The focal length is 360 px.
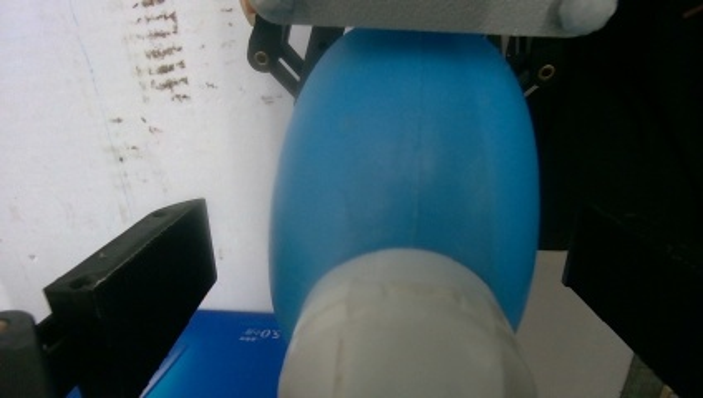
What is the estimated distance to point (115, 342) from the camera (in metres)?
0.06

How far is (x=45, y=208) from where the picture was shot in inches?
12.55

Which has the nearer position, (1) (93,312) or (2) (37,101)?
(1) (93,312)

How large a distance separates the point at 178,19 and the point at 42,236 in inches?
9.51

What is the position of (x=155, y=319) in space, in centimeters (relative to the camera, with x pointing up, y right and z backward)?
(-2.5, -4.2, -7.6)

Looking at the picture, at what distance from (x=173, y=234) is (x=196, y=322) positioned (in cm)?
27.9

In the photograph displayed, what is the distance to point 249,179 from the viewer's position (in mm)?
291

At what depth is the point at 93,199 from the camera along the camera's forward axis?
31.1 centimetres

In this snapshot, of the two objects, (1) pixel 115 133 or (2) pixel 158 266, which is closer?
(2) pixel 158 266

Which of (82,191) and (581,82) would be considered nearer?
(82,191)

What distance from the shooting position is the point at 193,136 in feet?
0.93

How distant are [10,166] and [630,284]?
0.42 meters

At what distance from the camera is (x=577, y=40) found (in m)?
0.38

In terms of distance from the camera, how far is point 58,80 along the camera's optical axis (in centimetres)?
27.8

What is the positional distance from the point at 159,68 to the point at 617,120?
423 mm

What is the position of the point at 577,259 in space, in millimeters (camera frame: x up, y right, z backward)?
(-15, 56, -89)

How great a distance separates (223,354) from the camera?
0.28 m

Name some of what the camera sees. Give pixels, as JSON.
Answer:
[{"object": "pale cap", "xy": [407, 330]}]
